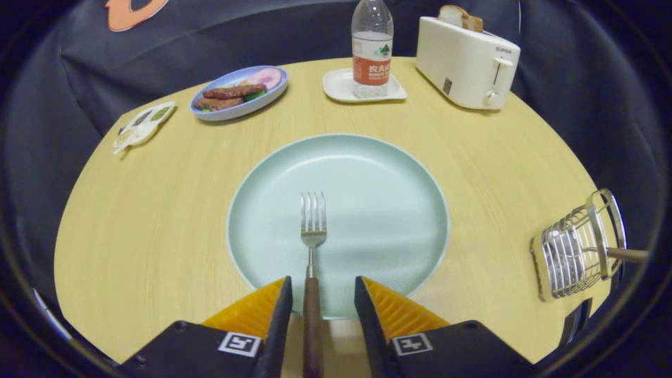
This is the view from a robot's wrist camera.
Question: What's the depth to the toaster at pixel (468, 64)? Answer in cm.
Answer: Approximately 25.3cm.

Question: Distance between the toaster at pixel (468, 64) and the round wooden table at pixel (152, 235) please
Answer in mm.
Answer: Approximately 541mm.

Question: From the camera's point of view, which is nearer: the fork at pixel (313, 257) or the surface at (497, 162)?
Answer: The fork at pixel (313, 257).

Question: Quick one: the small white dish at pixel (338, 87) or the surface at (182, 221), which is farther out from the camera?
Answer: The small white dish at pixel (338, 87).

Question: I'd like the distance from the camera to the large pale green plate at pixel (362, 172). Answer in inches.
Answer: Approximately 10.0in.

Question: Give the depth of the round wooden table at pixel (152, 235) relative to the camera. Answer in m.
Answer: Approximately 0.215m.

